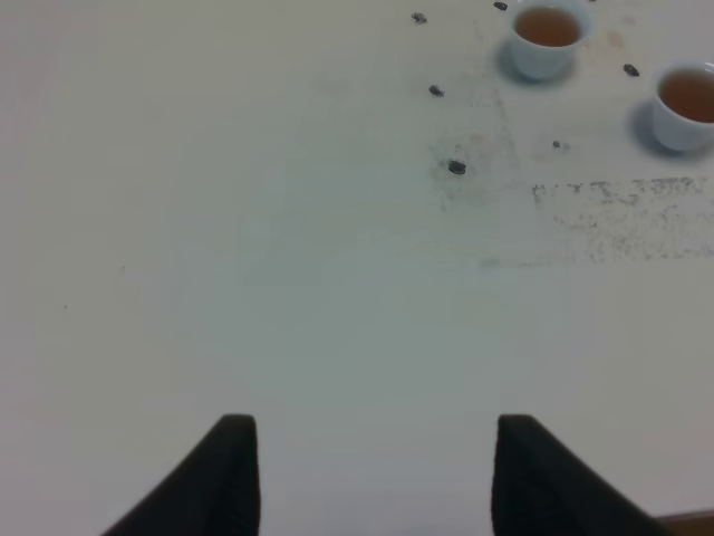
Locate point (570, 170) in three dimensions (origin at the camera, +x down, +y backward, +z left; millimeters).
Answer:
(-65, -435, -133)

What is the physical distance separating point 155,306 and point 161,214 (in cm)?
6.2

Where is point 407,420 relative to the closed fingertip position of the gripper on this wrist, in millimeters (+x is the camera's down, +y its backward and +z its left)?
(44, -217, -19)

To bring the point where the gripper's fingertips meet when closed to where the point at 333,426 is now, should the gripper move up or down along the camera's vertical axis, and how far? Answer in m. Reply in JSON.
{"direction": "down", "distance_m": 0.046}

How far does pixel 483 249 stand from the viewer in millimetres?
399

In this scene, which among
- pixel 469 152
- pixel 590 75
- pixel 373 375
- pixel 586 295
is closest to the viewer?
pixel 373 375

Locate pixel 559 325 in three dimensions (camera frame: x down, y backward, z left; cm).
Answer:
(2.9, -37.4, -10.8)

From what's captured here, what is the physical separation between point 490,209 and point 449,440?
5.89 inches

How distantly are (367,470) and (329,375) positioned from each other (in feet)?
0.172

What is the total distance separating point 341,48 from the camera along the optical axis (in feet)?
1.602

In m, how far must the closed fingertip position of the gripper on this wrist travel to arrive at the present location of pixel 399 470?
0.214

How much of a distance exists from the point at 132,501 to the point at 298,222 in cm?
17.5

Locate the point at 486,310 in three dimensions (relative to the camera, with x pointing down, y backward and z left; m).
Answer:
(0.022, -0.376, -0.069)

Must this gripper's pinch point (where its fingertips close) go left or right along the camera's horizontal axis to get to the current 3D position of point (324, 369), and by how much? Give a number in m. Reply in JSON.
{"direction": "left", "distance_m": 0.024}

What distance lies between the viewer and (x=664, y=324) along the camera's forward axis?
378mm

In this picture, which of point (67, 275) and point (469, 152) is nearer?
point (67, 275)

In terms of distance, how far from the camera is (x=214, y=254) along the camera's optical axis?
38.9 cm

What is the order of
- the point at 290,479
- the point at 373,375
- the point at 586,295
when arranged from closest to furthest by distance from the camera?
the point at 290,479 → the point at 373,375 → the point at 586,295

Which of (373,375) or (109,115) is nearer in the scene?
(373,375)

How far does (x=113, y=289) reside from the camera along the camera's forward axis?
1.226 ft

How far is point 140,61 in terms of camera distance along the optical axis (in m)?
0.471

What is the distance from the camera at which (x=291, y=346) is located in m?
0.359

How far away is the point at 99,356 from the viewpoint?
13.86 inches

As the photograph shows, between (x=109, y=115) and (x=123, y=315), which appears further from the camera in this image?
(x=109, y=115)

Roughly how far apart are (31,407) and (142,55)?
257 mm

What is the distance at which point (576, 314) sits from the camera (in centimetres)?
37.8

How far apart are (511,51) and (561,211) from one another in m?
0.146
